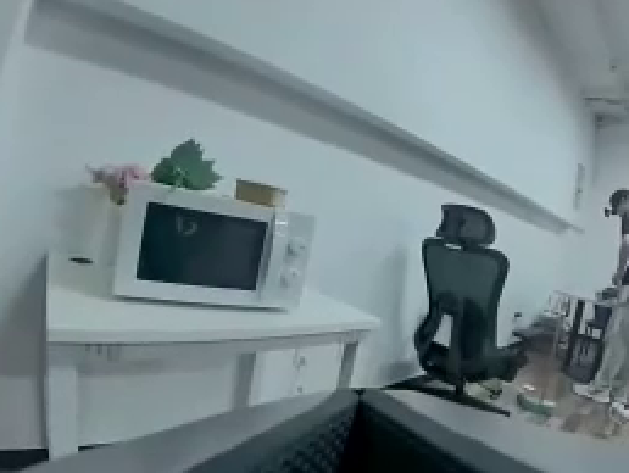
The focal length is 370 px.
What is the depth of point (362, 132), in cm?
168.9
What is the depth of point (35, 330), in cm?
86.9
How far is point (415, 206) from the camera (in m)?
2.041
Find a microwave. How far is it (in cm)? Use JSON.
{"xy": [181, 247], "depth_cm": 74.0}
